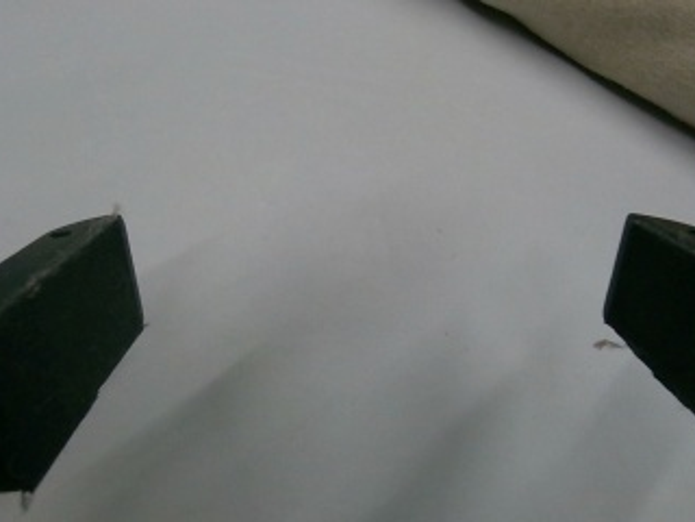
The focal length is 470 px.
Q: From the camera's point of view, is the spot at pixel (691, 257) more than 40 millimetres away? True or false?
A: True.
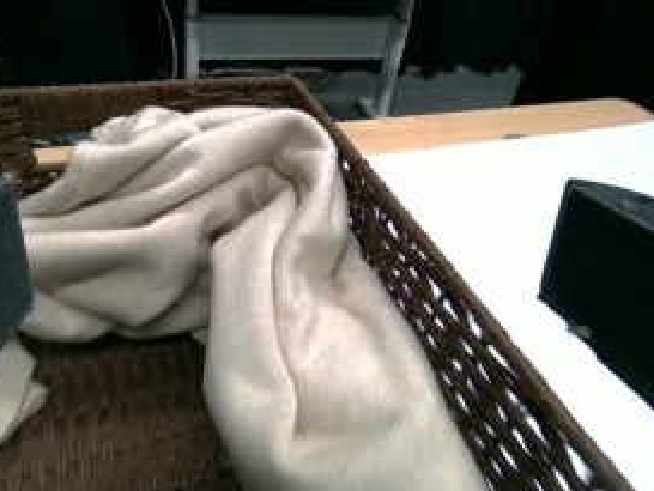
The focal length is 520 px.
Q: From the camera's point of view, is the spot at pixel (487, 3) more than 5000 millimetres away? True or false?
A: False.
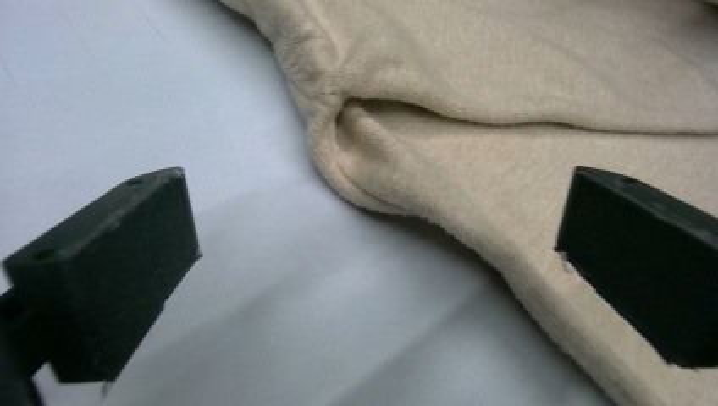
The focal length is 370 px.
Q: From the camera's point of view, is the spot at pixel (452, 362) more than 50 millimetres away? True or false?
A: True.
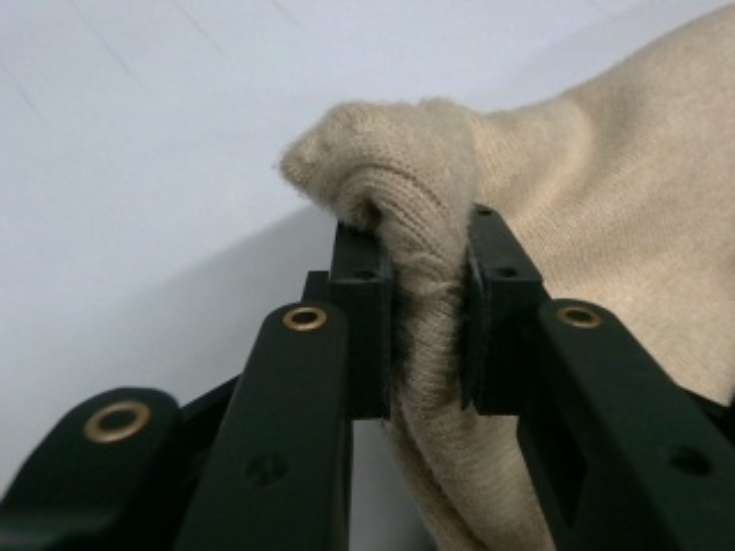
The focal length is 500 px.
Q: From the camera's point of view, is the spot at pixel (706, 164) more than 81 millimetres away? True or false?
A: True.
